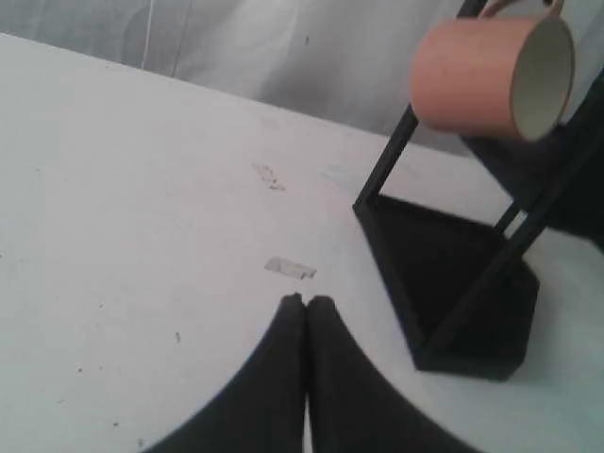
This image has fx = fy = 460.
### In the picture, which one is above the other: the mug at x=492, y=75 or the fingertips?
the mug at x=492, y=75

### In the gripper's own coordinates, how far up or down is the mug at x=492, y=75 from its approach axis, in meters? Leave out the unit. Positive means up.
+0.044

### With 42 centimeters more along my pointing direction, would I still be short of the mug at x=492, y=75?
nope

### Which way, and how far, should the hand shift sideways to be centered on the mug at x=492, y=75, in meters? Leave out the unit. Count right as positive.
+0.125

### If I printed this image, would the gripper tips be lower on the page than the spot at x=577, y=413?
nope

